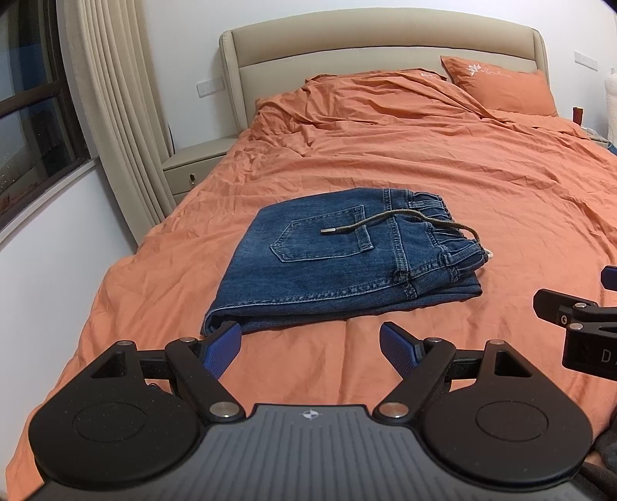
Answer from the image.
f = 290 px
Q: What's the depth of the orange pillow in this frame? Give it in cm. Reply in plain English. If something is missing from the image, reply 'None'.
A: The photo places the orange pillow at a depth of 99.7 cm.
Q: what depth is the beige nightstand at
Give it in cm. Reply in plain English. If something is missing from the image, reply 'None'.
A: Looking through the camera, the beige nightstand is about 135.7 cm away.
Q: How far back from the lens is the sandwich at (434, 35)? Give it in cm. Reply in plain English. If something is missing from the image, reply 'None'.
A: None
